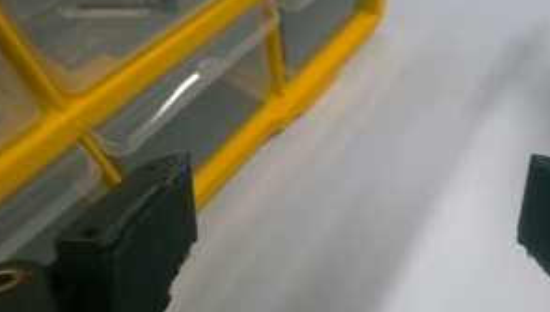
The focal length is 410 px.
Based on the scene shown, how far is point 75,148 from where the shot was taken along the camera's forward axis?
16.6cm

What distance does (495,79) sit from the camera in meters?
0.314

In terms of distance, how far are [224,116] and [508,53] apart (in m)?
0.255

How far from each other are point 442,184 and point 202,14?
183 mm

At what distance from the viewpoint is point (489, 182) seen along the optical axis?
0.260 meters

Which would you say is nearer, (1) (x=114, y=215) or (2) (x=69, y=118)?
(1) (x=114, y=215)

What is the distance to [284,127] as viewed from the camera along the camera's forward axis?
30.1 centimetres

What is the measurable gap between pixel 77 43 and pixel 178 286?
14.6 centimetres

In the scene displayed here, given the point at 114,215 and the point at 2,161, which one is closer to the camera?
the point at 114,215

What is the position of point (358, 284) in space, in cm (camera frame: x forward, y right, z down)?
(22.9, 4.8, 7.4)

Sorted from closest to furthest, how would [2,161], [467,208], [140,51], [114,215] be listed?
[114,215] → [2,161] → [140,51] → [467,208]

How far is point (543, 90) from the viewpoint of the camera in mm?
302

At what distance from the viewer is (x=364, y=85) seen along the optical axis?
0.322 metres

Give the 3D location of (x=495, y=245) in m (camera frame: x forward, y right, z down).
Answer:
(0.234, 0.134, 0.055)

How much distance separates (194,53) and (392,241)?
6.15 inches

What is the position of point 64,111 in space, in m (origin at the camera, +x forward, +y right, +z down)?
(0.158, -0.077, -0.017)

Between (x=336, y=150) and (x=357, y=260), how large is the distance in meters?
0.082

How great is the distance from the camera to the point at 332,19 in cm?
30.1

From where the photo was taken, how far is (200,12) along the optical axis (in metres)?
0.189

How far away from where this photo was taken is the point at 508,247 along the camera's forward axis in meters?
0.232

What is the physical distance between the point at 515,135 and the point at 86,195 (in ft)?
0.908

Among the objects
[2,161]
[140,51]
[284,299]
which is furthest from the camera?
[284,299]

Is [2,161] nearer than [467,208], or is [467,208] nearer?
[2,161]
